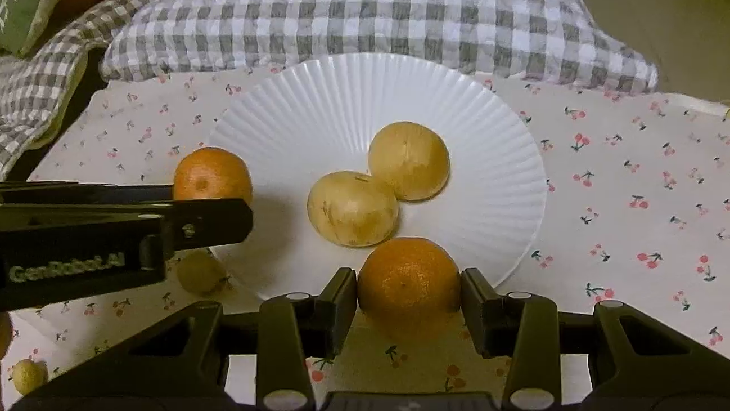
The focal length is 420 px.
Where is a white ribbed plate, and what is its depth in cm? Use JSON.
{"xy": [309, 122], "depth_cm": 29.6}
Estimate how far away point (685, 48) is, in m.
1.14
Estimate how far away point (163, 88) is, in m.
0.40
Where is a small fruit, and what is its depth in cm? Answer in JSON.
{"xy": [406, 155], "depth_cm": 24.1}
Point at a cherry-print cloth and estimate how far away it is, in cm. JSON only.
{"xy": [681, 211], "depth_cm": 25.5}
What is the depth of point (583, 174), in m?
0.29
